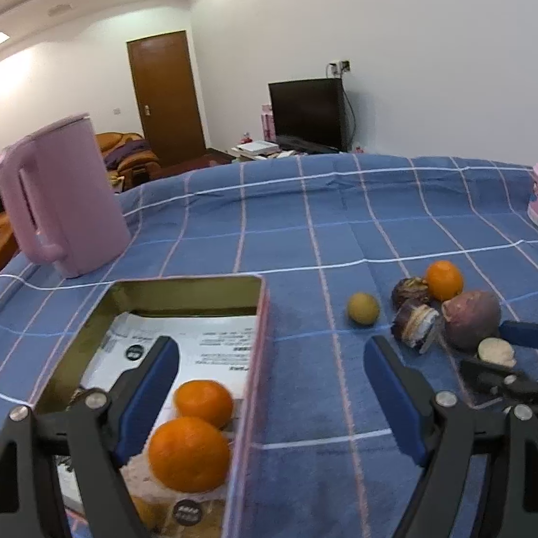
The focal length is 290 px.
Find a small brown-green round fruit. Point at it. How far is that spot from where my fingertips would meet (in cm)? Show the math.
Where the fingertips would meet: pixel (269, 339), depth ≈ 13.1 cm
Small brown-green round fruit: pixel (362, 306), depth ≈ 22.5 cm
Forward = object depth − fingertip depth = 22.5 − 13.1 = 9.4 cm
Right of the fingertips ≈ 7.4 cm
Down from the fingertips ≈ 0.0 cm
Total distance = √(forward² + right² + down²) = √(9.4² + 7.4² + 0.0²) = 12.0 cm
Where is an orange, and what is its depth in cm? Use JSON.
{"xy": [188, 454], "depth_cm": 12.2}
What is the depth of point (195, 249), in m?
0.37
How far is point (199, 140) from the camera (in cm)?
414.0
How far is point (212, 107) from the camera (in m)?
3.61
